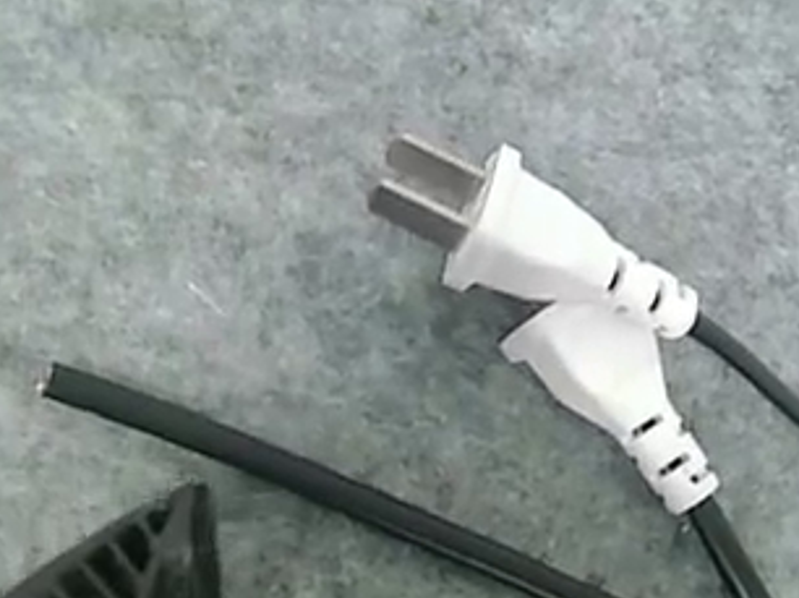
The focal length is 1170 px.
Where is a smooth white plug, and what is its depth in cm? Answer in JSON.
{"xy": [594, 356], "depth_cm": 17.3}
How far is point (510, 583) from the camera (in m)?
0.168
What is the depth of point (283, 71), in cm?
19.1
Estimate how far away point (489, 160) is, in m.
0.176
